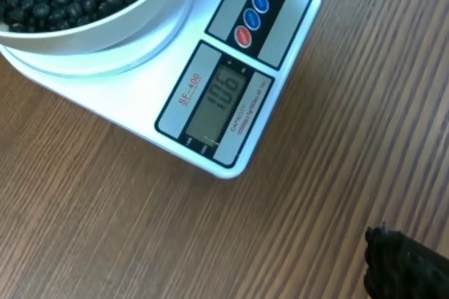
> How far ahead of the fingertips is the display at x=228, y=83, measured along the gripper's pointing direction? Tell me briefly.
7.4 inches forward.
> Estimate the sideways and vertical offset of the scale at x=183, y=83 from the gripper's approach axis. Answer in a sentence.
The gripper should go 0.2 inches right and 1.7 inches down.
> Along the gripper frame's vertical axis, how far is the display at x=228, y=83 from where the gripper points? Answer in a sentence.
Shift 1.8 inches down.
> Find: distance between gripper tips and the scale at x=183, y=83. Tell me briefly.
7.4 inches away.
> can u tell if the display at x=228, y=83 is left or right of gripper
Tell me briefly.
From what I can see, right.
